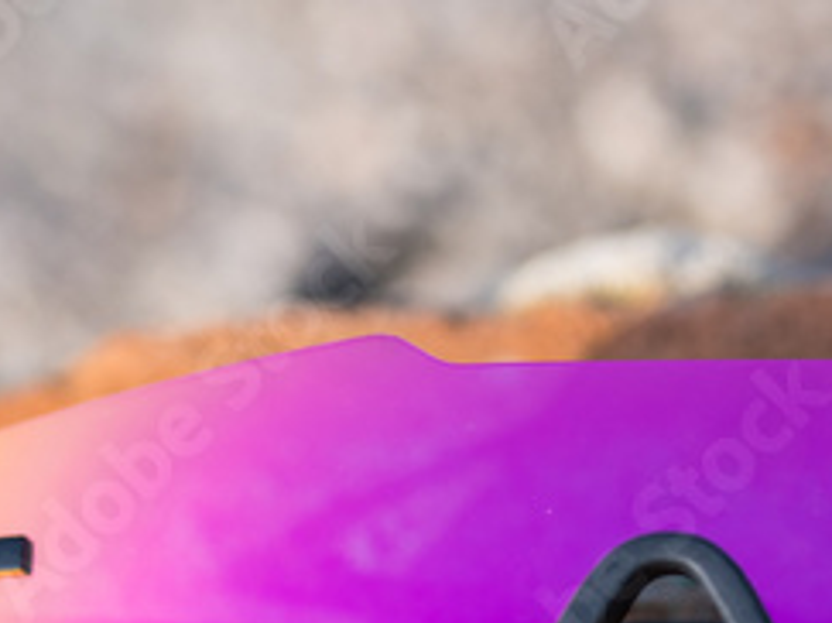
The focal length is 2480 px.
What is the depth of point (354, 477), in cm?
25.8
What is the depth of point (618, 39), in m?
0.387
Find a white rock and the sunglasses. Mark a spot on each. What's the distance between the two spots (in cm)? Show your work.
White rock: at (631, 268), depth ≈ 32.6 cm
Sunglasses: at (830, 559), depth ≈ 25.0 cm
Offset in the image plane ≈ 4.4 cm
Depth offset = 32.6 - 25.0 = 7.6 cm
Distance = √(offset in the image plane² + depth offset²) = √(4.4² + 7.6²) = 8.8 cm
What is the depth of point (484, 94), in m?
0.387
